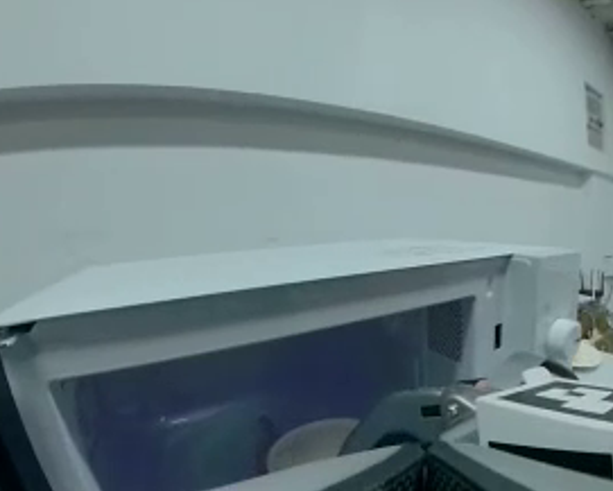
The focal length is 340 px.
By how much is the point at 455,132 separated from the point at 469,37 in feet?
1.835

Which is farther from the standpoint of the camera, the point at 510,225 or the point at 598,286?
the point at 598,286

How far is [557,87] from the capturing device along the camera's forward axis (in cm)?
190.7

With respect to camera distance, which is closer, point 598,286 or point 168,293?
point 168,293

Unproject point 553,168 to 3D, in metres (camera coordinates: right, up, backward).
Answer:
(1.798, 0.641, -2.106)

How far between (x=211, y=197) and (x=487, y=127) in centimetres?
139.0

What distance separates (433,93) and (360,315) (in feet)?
5.083

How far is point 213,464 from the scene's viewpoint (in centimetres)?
33.2

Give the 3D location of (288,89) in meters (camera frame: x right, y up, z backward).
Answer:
(-0.084, 0.549, -1.213)

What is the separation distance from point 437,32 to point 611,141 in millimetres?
2320

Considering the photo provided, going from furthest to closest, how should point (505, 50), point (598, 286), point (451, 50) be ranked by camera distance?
point (598, 286) > point (505, 50) > point (451, 50)

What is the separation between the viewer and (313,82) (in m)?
1.246

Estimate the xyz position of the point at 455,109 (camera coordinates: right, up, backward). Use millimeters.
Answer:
(687, 688, -1517)

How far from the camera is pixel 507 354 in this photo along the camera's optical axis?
257 mm

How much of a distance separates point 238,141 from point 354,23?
2.166ft

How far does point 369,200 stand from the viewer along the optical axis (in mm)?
1536

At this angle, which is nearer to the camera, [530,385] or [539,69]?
[530,385]

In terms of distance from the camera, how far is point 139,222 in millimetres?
1201

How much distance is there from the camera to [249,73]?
1163mm

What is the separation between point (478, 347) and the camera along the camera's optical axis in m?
0.253

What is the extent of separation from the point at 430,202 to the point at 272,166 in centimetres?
81.9

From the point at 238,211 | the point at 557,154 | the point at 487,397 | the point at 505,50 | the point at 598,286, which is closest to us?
the point at 487,397

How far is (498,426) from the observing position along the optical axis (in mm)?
102
